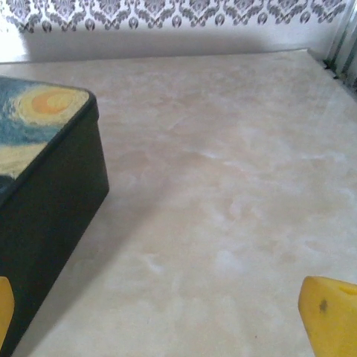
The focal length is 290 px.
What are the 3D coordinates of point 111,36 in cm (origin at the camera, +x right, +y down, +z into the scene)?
(-9.5, -20.1, 40.9)

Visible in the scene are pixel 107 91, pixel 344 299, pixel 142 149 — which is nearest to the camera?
pixel 344 299

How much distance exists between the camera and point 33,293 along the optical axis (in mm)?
158

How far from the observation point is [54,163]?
150 millimetres

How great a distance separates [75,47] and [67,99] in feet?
0.940

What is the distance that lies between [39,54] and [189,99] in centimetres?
24.2

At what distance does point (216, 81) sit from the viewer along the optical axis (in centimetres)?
37.4

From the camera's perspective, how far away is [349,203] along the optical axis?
24.0 cm

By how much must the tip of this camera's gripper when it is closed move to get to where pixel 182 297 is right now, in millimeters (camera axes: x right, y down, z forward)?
(9, 37, 88)

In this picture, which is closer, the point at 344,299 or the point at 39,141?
the point at 344,299

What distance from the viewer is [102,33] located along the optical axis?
404mm

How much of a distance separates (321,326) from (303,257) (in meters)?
0.125

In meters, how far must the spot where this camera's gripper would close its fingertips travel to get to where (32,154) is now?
0.093

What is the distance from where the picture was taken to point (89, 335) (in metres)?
0.161

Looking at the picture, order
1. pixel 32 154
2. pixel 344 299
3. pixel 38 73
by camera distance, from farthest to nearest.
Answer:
1. pixel 38 73
2. pixel 32 154
3. pixel 344 299

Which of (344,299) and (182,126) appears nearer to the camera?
(344,299)

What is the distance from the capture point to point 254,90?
360mm

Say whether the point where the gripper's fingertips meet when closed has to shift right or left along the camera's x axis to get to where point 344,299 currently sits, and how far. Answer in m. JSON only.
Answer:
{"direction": "right", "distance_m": 0.049}

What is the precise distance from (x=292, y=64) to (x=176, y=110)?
197mm

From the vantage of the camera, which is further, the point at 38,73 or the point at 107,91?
the point at 38,73

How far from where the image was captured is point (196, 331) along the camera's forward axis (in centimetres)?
16.7

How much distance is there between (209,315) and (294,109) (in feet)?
0.817

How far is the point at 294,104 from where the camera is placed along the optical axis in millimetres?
341

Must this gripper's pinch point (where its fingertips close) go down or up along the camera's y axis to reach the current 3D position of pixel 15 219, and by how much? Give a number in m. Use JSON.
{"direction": "up", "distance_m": 0.018}

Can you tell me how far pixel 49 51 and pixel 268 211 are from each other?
37.6cm

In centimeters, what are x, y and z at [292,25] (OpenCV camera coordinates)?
(16.0, -21.7, 42.9)

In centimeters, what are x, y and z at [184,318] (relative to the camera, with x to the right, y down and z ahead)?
(0.3, 8.3, 17.1)
